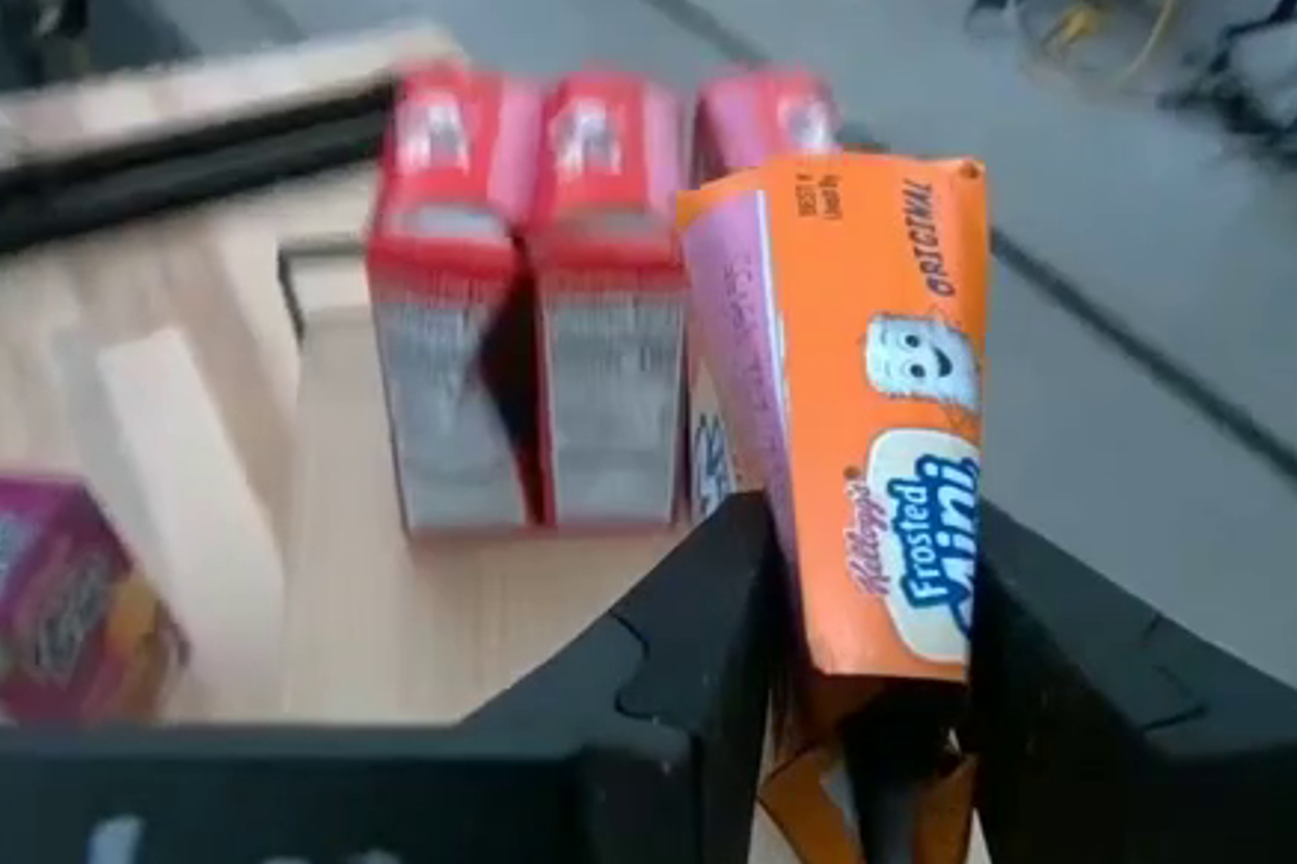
[INFO] the orange cereal box at 844,304 aperture needed: 2.7 centimeters
[INFO] lens-to-orange cereal box at 844,304 distance: 10.1 centimeters
